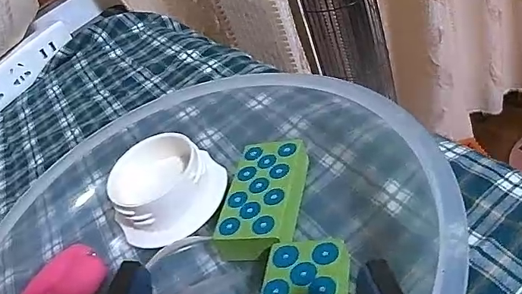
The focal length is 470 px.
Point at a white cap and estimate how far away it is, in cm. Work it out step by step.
Location: (163, 188)
Edges: (115, 212), (217, 163)
Span in pixels = √((217 − 115)² + (212 − 163)²) = 113 px
Physical span ≈ 5.6 cm
Depth = focal length × physical span ÷ span in pixels = 470 × 5.6 ÷ 113 = 23.3 cm
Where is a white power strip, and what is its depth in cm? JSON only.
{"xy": [16, 71], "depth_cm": 47.8}
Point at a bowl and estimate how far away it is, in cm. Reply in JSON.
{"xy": [382, 188], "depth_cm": 20.0}
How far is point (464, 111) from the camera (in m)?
0.993
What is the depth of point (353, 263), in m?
0.178
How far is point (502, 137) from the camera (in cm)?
115.2
